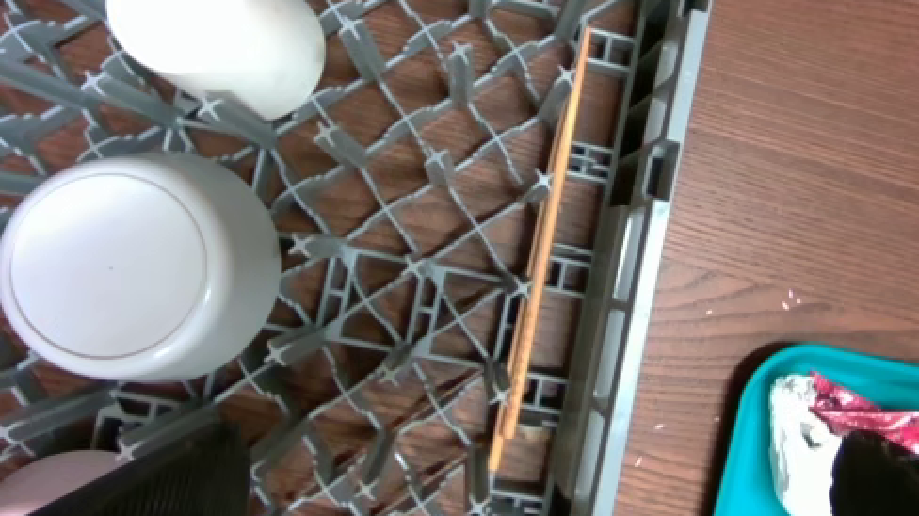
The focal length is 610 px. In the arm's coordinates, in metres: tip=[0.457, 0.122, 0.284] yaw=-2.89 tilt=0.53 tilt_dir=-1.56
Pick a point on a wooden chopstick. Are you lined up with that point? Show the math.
Wooden chopstick: pixel (562, 151)
Spot straight below the gripper: (478, 319)
Offset right in the image ≈ 0.043 m
Offset up in the image ≈ 0.096 m
Image right, in the arm's axes = (cos(yaw), sin(yaw)) = (cos(-2.89), sin(-2.89)) = (-0.969, -0.249)
Image up, in the arm's axes = (-sin(yaw), cos(yaw)) = (0.249, -0.969)
Move = offset right * image right + offset up * image up = 0.043 * (-0.969, -0.249) + 0.096 * (0.249, -0.969) = (-0.018, -0.104) m
New position = tip + move = (0.457, 0.122) + (-0.018, -0.104) = (0.439, 0.018) m
Distance to move = sqrt((-0.018)^2 + (-0.104)^2) = 0.106 m
Lined up (within 0.02 m)? 0.106 >= 0.02, so no
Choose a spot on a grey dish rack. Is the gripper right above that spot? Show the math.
Grey dish rack: pixel (46, 91)
Spot straight below the gripper: (478, 319)
Offset right in the image ≈ -0.225 m
Offset up in the image ≈ 0.118 m
Image right, in the arm's axes = (cos(yaw), sin(yaw)) = (cos(-2.89), sin(-2.89)) = (-0.969, -0.249)
Image up, in the arm's axes = (-sin(yaw), cos(yaw)) = (0.249, -0.969)
Move = offset right * image right + offset up * image up = -0.225 * (-0.969, -0.249) + 0.118 * (0.249, -0.969) = (0.247, -0.058) m
New position = tip + move = (0.457, 0.122) + (0.247, -0.058) = (0.704, 0.064) m
Distance to move = sqrt(0.247^2 + (-0.058)^2) = 0.254 m
Lined up (within 0.02 m)? 0.254 >= 0.02, so no
